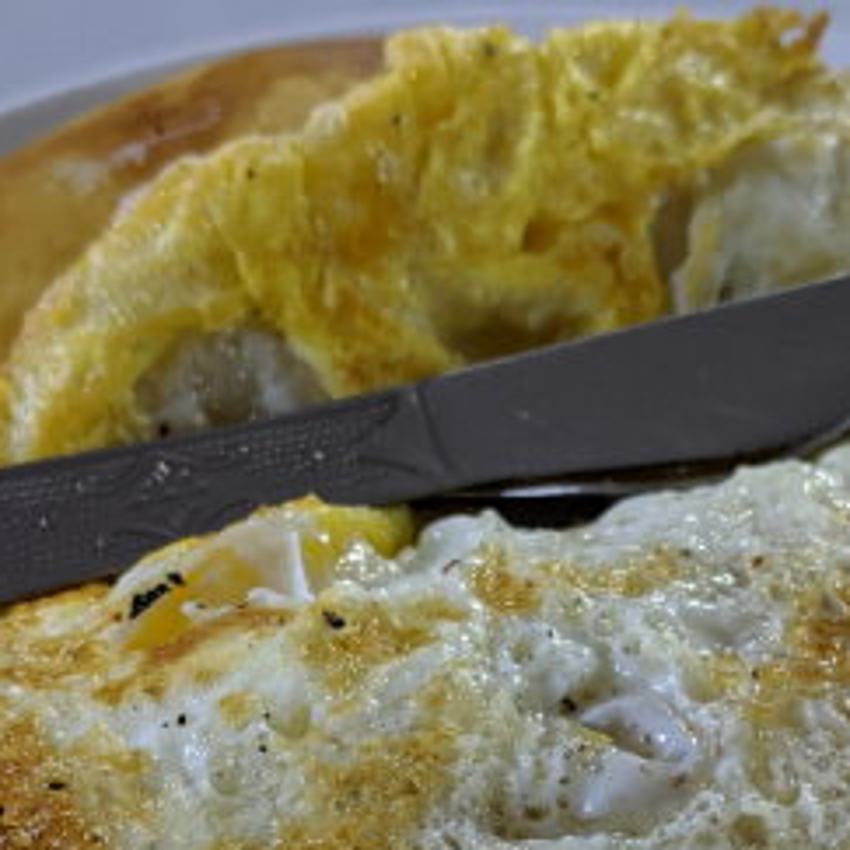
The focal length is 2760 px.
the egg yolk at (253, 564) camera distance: 31.7 centimeters.
